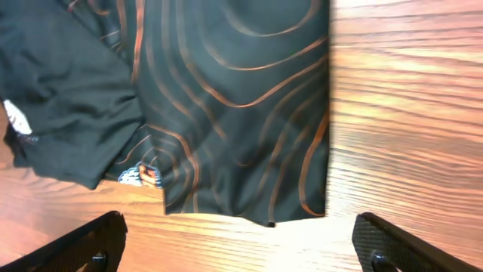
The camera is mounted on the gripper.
**How far ahead of the fingertips is the white label at (17, 118), measured along the gripper's pointing direction? Answer in inches. Use a full sentence.**
The white label at (17, 118) lies ahead of the gripper tips, along the gripper axis, by 6.9 inches.

**how much to nudge the hand left or right for the white label at (17, 118)
Answer in inches. Use a full sentence.**
In the left-right direction, the white label at (17, 118) is displaced from the claw by 9.6 inches to the left.

